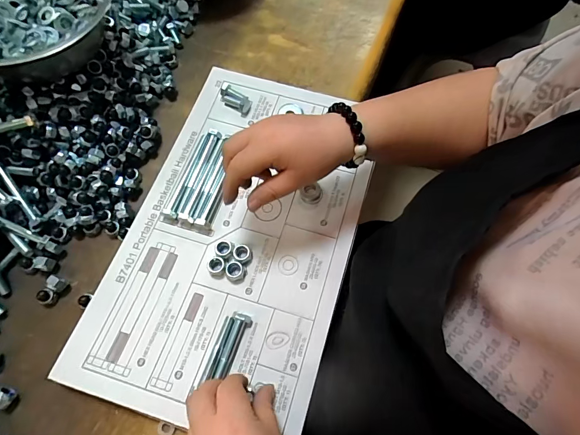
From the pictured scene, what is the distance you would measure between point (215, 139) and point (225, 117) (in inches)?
1.49

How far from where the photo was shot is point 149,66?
17.43 inches

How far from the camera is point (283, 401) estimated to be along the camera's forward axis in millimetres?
305

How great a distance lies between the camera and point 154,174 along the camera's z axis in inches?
16.60

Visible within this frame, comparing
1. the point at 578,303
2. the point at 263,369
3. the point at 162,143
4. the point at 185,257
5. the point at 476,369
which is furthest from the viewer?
the point at 162,143

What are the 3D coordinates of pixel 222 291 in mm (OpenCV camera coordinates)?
(-66, 74, 345)

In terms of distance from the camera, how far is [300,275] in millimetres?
351

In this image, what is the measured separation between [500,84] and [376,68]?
20.6 centimetres

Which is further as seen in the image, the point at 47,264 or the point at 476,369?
the point at 47,264

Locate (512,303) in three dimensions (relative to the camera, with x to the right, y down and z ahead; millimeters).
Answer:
(107, 41, 166)

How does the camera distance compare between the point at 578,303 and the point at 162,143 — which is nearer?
the point at 578,303

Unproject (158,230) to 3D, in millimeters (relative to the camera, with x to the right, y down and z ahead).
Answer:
(-139, 14, 371)

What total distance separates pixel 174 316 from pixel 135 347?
0.042 meters

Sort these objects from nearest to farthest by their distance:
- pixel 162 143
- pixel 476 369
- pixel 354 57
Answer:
1. pixel 476 369
2. pixel 162 143
3. pixel 354 57

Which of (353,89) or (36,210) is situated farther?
(353,89)

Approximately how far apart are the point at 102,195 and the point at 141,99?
130mm

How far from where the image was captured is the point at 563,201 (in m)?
0.176

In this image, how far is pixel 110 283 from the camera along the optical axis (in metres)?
0.348

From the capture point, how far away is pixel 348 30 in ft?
1.649

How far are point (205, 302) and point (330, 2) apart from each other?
46.7cm

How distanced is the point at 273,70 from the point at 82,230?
31.0 cm

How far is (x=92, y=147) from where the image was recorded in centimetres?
39.4

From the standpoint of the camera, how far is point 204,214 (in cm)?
36.1
